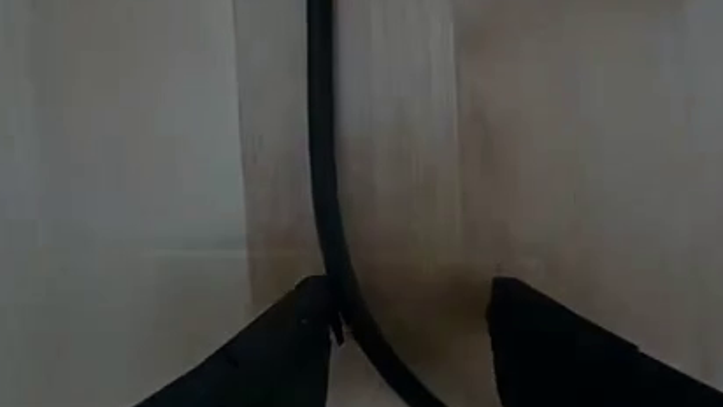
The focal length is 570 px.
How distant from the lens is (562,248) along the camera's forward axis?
4.22 inches

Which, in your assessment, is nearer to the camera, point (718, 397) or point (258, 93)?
point (718, 397)

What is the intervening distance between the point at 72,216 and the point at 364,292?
61 millimetres

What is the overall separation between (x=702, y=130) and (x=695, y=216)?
0.052 feet

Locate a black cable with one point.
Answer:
(320, 146)

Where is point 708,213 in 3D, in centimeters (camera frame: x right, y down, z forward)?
(6.4, 0.2, 10.5)

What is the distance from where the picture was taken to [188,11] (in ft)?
0.37

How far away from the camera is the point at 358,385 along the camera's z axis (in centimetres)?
11.1

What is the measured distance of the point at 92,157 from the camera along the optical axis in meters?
0.11

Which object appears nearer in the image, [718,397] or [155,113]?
[718,397]

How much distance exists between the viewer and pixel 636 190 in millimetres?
106

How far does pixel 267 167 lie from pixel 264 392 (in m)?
0.06

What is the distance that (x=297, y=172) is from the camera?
0.11 meters

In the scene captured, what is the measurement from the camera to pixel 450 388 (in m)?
0.11

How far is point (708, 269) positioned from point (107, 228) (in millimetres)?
116

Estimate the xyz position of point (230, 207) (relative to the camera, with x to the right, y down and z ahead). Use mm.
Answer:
(-26, 1, 112)

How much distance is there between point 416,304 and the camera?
11.0 centimetres
